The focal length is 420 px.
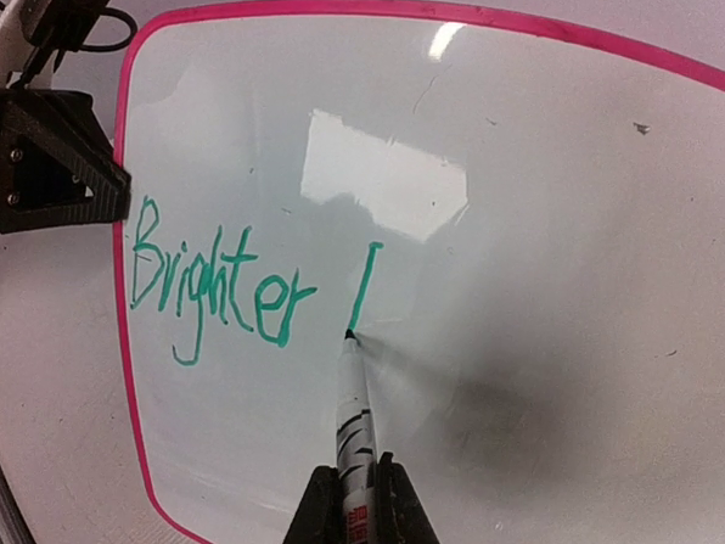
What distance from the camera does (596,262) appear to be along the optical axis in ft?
0.346

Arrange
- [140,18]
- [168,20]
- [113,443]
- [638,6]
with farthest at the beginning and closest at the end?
[140,18] → [638,6] → [113,443] → [168,20]

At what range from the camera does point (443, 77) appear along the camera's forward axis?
0.105 meters

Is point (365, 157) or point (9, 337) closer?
point (365, 157)

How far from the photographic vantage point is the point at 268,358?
0.150 metres

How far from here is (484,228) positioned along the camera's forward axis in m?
0.113

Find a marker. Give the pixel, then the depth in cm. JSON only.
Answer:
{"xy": [354, 411], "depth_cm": 10.7}

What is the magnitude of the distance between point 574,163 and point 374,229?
2.39 inches

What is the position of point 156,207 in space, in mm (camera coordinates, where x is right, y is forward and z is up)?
(-80, 148, 25)

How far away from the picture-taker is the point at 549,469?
12.6 centimetres

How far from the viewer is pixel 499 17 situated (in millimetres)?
96

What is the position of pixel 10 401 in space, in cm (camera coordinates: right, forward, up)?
(-33.5, 28.8, -12.3)

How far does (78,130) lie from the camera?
14.8 cm

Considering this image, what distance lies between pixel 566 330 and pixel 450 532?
0.098 m

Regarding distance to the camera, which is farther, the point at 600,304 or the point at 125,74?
the point at 125,74

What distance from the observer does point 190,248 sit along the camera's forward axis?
14.8 centimetres

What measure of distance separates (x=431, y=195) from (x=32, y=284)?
0.475 meters

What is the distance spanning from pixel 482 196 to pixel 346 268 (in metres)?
0.047

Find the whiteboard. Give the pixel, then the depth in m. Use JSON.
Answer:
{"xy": [560, 223], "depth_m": 0.106}
